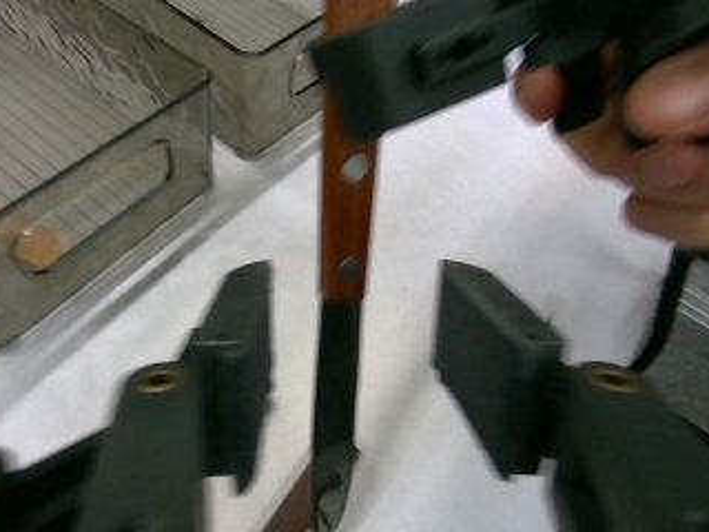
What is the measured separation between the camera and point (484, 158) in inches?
13.55

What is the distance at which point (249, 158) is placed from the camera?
303 millimetres

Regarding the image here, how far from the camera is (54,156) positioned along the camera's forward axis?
272mm

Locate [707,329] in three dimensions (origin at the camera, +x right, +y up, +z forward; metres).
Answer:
(0.808, -0.145, 1.165)

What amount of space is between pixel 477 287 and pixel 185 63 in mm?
200

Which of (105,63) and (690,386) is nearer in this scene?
(105,63)

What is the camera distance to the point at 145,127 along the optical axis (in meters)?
0.20

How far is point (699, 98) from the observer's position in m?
0.12

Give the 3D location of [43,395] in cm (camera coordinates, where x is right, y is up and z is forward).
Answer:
(-14.1, -5.9, 20.5)

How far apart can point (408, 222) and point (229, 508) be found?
0.610 ft

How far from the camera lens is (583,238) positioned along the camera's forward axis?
1.057 ft

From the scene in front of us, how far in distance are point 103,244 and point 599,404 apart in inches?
8.83

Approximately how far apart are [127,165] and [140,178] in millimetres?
16

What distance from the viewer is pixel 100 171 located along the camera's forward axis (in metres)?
0.19

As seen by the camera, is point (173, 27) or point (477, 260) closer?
point (173, 27)

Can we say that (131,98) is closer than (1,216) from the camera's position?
No

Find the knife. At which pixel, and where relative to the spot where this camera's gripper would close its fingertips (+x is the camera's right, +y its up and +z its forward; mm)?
(346, 222), offset (-3, 17, 4)

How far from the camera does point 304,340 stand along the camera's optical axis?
0.805 feet
